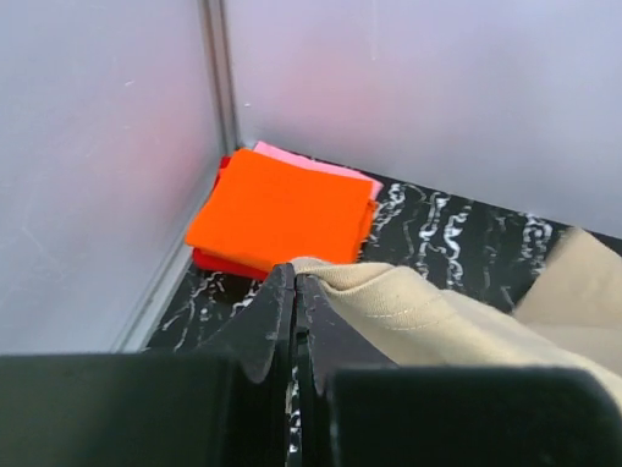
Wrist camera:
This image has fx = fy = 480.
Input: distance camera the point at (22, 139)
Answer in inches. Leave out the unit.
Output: 16
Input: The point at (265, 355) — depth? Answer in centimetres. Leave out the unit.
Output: 8
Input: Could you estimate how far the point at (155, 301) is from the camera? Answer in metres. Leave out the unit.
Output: 0.69
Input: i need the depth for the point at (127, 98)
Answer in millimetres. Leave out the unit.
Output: 549
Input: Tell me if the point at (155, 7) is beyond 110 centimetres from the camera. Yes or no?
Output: No.
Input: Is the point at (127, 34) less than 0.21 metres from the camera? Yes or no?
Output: No.
